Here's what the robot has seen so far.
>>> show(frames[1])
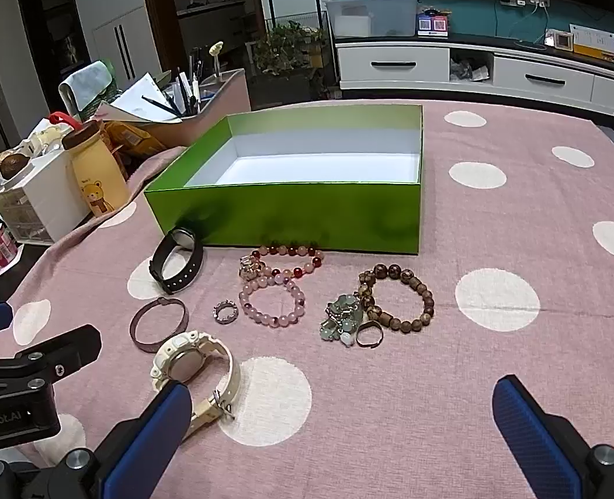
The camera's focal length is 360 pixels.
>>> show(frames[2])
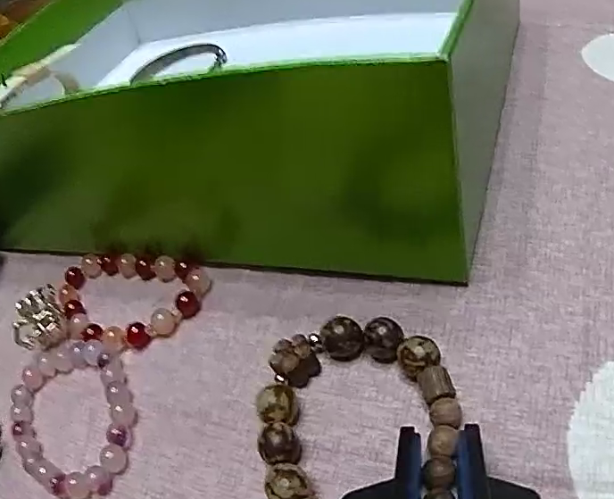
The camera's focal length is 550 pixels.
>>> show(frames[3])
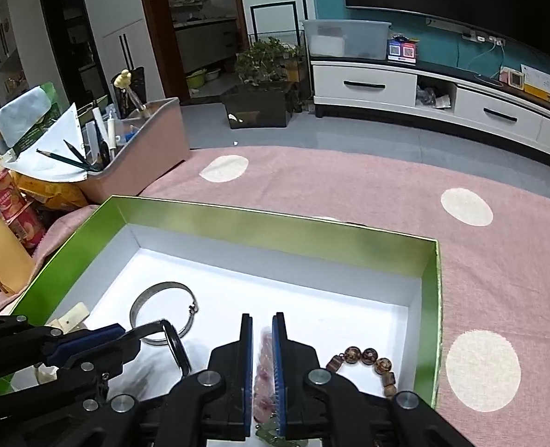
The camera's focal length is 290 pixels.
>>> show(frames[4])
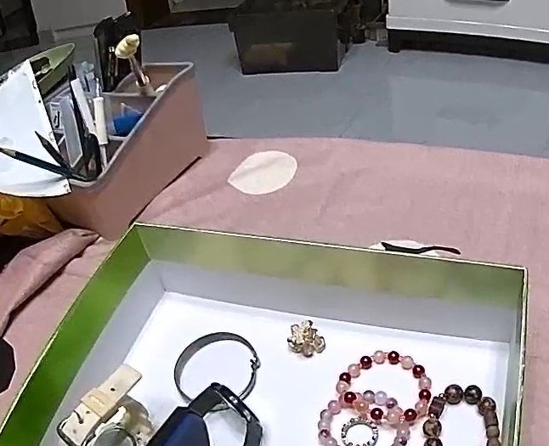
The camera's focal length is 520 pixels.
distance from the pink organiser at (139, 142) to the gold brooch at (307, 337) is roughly twenty-six centimetres
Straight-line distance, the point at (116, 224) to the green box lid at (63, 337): nineteen centimetres.
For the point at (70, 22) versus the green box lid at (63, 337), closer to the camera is the green box lid at (63, 337).
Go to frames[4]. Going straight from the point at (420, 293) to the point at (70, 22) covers two hundred ninety-eight centimetres.
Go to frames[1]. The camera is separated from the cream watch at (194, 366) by twenty-four centimetres.
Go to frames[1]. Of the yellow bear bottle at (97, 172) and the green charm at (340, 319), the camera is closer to the green charm.
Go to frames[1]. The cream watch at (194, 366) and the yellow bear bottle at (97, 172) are thirty-six centimetres apart.
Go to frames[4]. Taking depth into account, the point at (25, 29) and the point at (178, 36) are one hundred fifty-four centimetres apart.
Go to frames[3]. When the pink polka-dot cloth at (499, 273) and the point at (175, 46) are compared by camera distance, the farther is the point at (175, 46).
